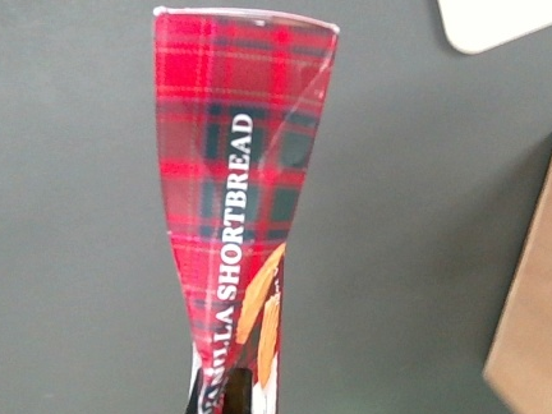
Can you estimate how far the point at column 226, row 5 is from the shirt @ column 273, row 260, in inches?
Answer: Not visible
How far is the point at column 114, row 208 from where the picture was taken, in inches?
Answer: 22.8
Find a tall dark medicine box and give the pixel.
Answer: No tall dark medicine box visible
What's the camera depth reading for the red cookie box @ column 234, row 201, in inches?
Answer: 4.3
